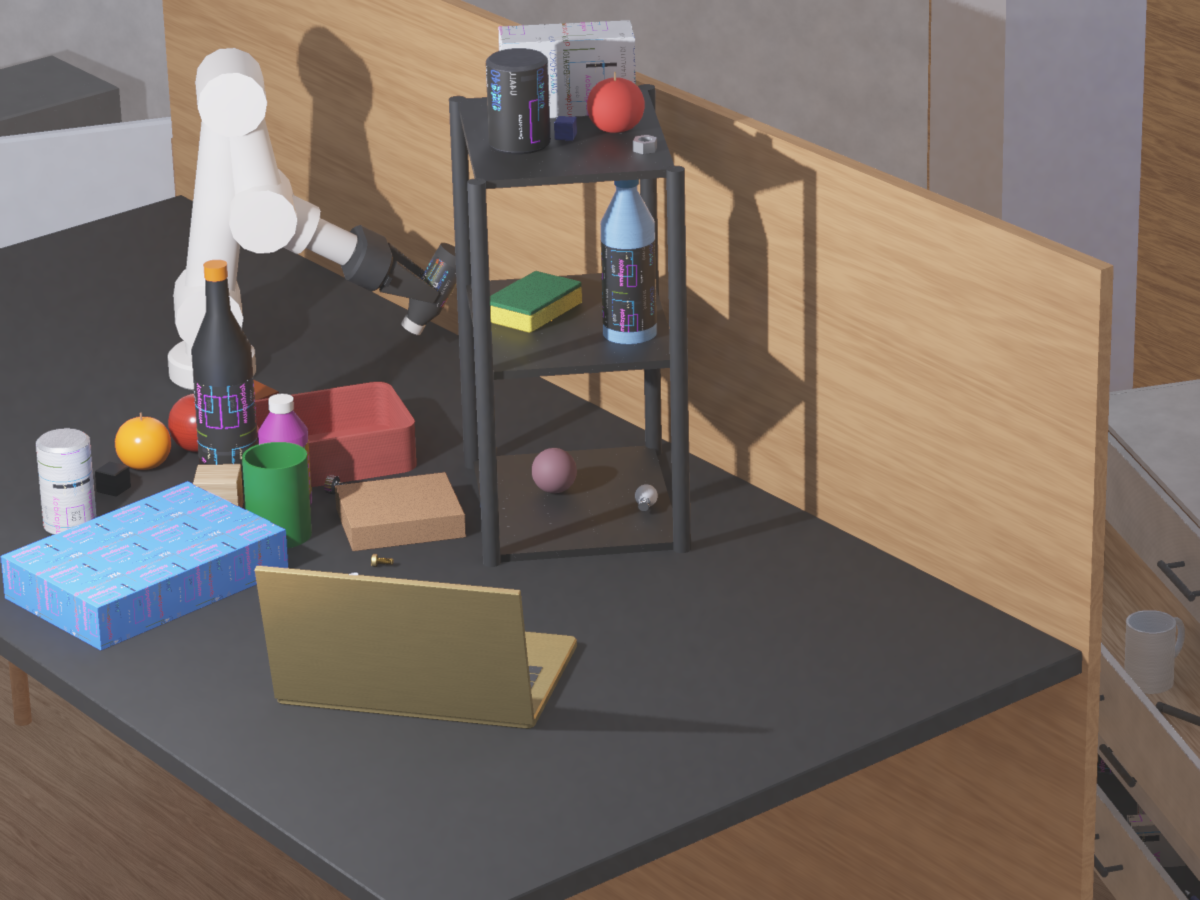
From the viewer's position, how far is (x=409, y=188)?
553.2cm

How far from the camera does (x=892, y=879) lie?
200.78 inches

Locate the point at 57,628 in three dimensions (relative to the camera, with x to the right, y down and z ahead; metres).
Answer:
(-0.645, 0.212, 4.786)

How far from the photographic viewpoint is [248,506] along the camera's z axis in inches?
195.20

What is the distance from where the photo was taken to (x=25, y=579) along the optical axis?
15.779ft

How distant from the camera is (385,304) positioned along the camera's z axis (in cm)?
564.3

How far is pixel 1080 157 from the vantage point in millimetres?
5871

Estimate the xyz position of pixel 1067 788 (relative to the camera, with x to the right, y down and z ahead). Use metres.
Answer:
(0.554, 0.401, 4.767)

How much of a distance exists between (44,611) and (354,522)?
1.324ft

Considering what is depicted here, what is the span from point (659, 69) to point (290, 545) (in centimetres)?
248.0

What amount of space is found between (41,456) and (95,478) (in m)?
0.155

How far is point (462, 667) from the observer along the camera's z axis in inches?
177.31

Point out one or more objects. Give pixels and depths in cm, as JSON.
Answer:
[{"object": "bulb", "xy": [645, 497], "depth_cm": 499.7}, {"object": "cube", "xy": [565, 128], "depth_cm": 480.5}]

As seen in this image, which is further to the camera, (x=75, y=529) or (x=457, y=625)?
(x=75, y=529)

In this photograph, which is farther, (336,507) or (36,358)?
(36,358)

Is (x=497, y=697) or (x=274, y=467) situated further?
(x=274, y=467)

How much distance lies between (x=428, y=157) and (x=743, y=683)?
1150 mm

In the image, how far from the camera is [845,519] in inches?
195.31
